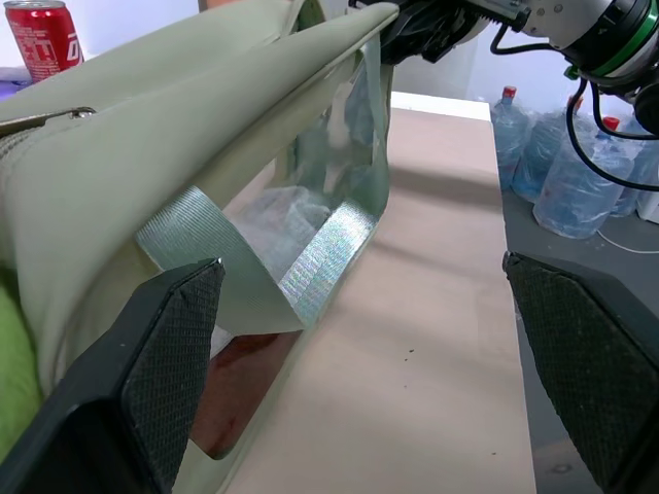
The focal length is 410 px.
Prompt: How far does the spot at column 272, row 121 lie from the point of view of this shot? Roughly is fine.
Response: 13 cm

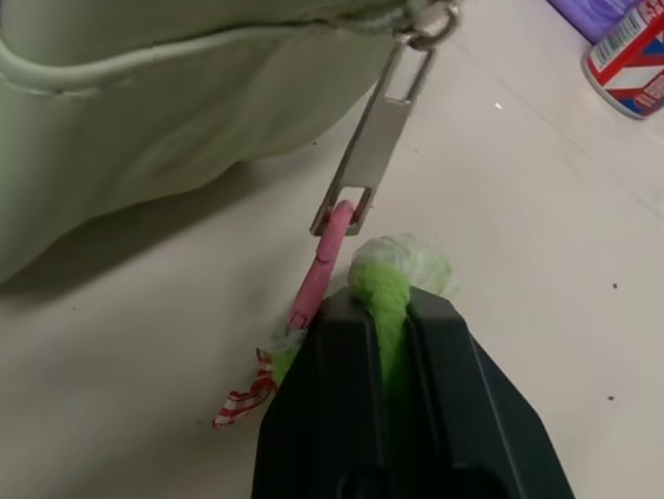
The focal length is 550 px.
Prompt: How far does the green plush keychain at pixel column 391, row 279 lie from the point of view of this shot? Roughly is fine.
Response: 8 cm

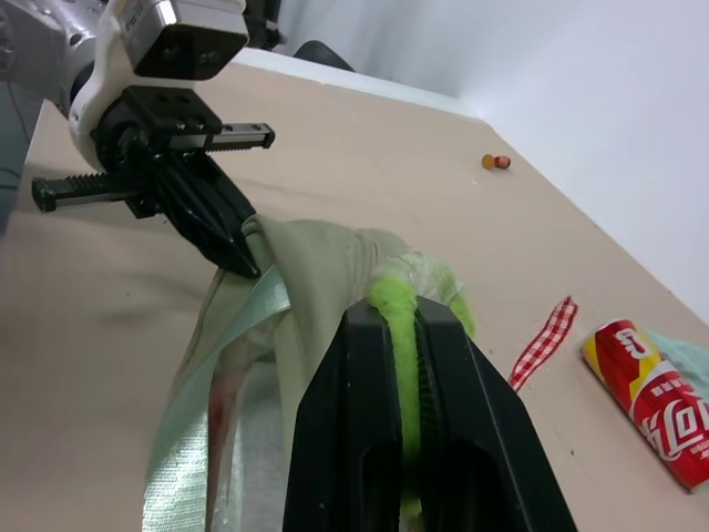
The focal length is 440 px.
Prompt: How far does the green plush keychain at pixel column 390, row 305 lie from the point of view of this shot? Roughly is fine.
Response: 8 cm

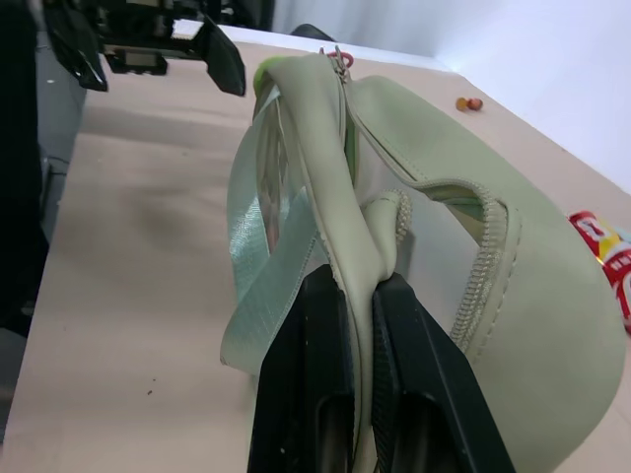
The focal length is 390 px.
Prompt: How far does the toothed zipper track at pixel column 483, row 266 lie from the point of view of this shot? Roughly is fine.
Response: 8 cm

